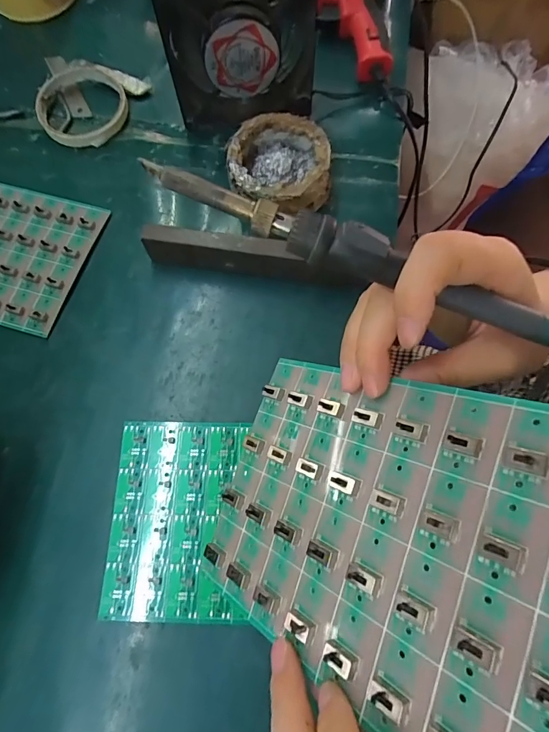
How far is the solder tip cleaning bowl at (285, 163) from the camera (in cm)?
34.7
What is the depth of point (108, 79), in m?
0.39
